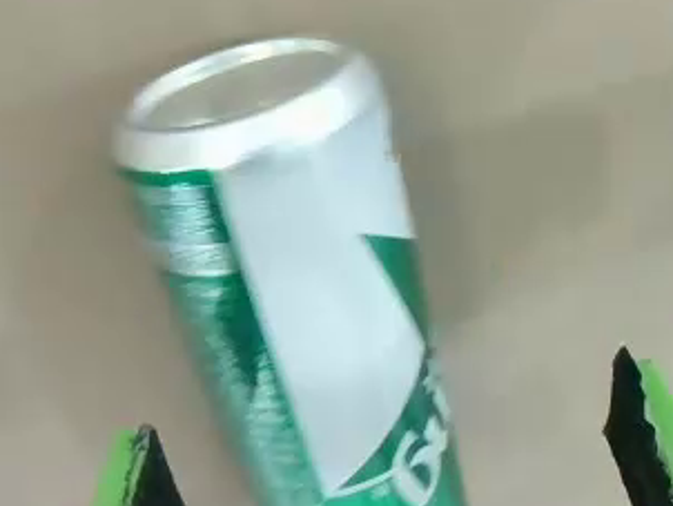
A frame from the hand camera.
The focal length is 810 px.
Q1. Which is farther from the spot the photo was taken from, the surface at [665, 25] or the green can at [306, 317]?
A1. The surface at [665, 25].

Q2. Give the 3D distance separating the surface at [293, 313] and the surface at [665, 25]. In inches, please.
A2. 4.7 in.

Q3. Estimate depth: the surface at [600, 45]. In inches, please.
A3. 7.2 in.

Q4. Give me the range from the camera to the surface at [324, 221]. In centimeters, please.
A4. 13.6 cm.

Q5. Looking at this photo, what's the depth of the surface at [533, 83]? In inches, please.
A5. 7.3 in.

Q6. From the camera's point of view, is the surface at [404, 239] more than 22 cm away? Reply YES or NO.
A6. NO.

